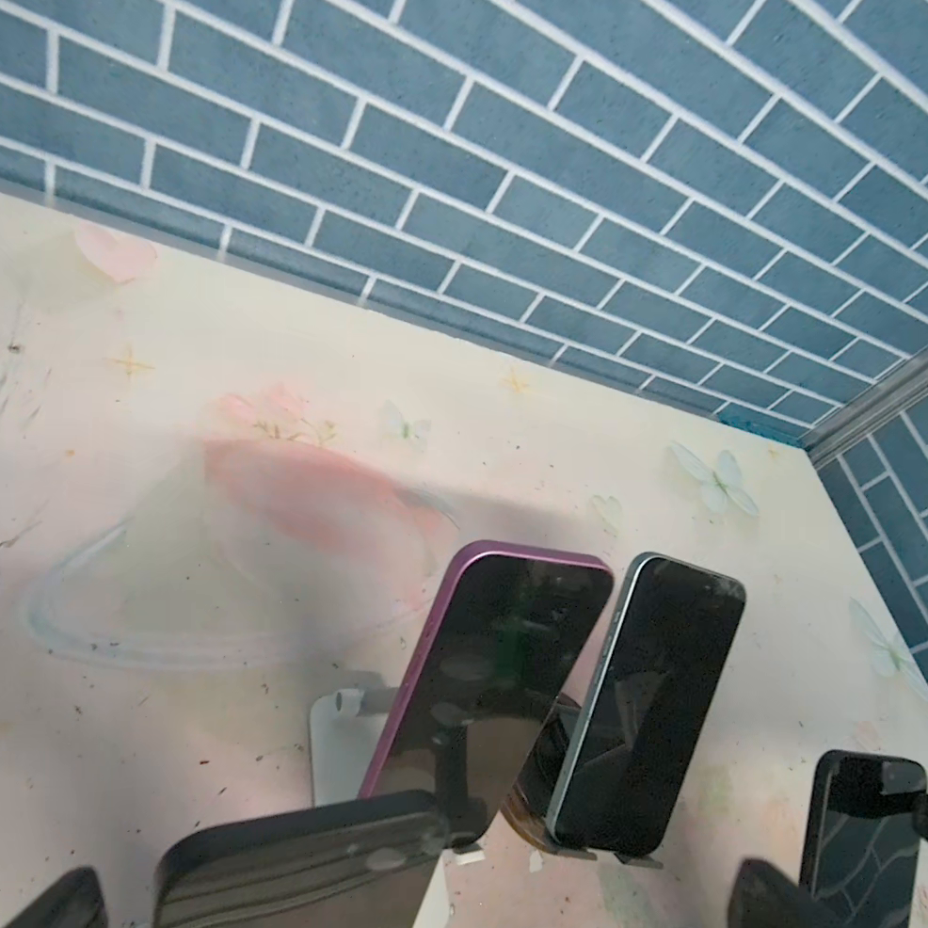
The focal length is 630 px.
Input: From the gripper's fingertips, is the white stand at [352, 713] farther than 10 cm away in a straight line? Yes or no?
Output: Yes.
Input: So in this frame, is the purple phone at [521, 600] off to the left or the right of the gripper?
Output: Right.
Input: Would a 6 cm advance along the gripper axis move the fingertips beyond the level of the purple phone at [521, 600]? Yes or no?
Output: No.
